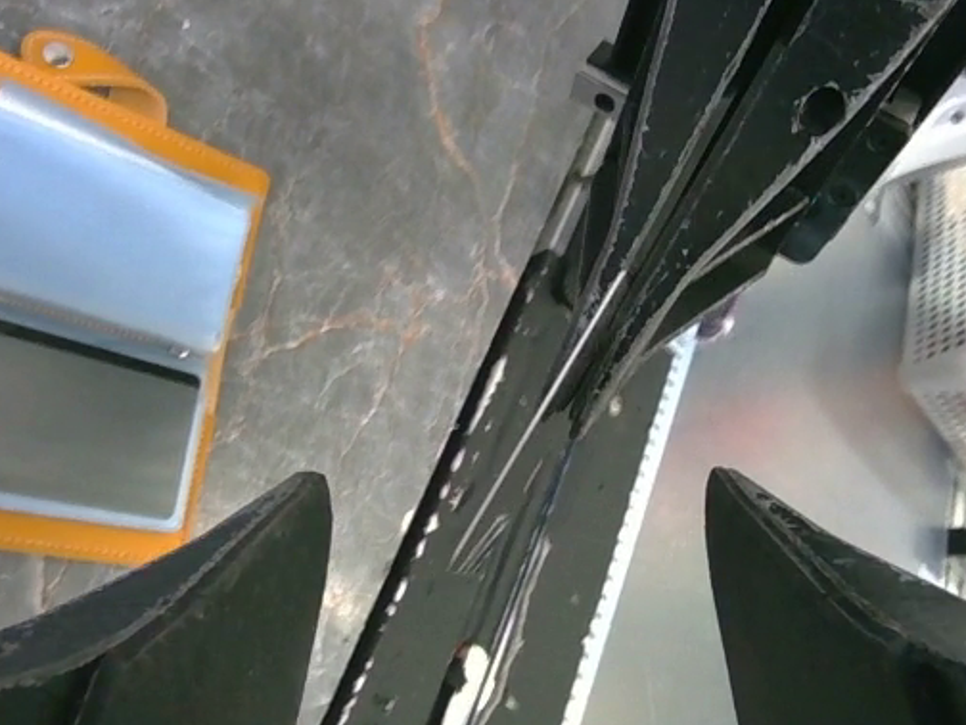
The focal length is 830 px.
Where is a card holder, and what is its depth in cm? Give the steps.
Pixel: (29, 432)
Opposite edges: (1, 547), (109, 58)
Size in pixels = √((109 - 1)² + (547 - 58)²) = 501 px
True size ≈ 17.3 cm
Depth = focal length × true size / size in pixels = 830 × 17.3 / 501 = 28.7 cm
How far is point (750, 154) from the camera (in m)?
0.159
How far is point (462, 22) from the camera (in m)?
0.446
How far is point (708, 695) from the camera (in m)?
0.482
